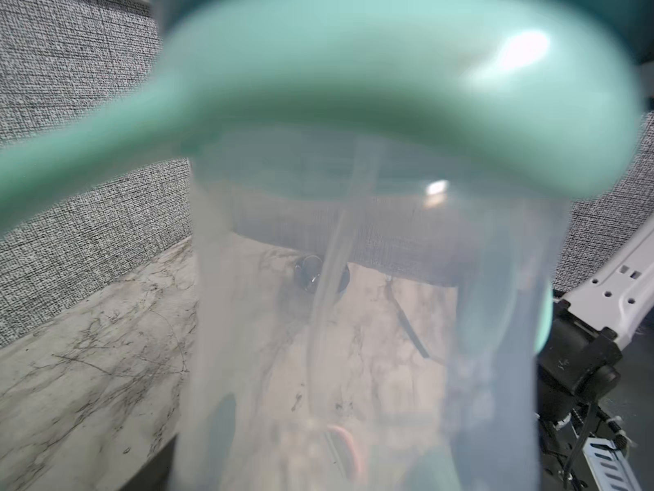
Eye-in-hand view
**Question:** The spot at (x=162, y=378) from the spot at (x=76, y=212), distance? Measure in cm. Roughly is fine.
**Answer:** 33 cm.

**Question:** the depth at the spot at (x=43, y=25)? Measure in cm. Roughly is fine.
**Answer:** 41 cm.

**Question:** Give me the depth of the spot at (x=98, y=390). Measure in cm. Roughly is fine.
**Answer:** 36 cm.

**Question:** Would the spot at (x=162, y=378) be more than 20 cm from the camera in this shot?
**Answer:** Yes.

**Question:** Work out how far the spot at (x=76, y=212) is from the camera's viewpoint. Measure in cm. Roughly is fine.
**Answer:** 50 cm.

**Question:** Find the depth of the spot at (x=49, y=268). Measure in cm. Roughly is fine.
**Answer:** 47 cm.

